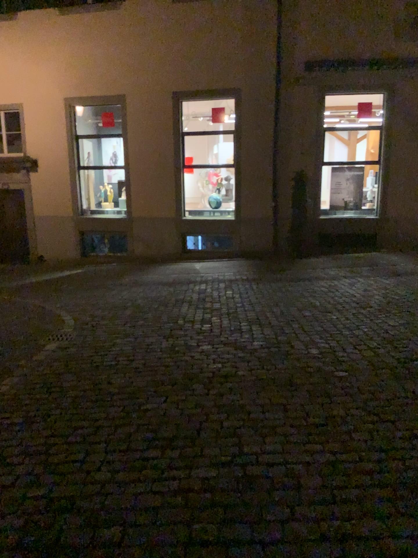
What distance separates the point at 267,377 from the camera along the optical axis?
163 inches

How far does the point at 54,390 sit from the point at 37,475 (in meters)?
1.39

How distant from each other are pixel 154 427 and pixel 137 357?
164 cm

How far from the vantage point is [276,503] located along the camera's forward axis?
94.3 inches

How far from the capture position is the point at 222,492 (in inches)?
98.3

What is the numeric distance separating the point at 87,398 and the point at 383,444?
2.32 metres

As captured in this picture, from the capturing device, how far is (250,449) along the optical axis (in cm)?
294

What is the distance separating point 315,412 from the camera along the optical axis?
11.2 ft

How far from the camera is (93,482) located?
8.77ft

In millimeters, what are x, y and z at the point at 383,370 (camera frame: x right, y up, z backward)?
(1543, -860, -4109)

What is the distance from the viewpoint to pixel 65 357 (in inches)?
196

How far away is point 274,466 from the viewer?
2729 mm

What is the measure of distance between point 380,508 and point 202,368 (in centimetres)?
236

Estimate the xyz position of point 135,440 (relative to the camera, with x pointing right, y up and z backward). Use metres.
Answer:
(-0.49, -1.13, -3.14)

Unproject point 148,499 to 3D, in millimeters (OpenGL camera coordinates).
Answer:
(-321, -1206, -2488)

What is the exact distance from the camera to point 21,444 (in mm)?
3156
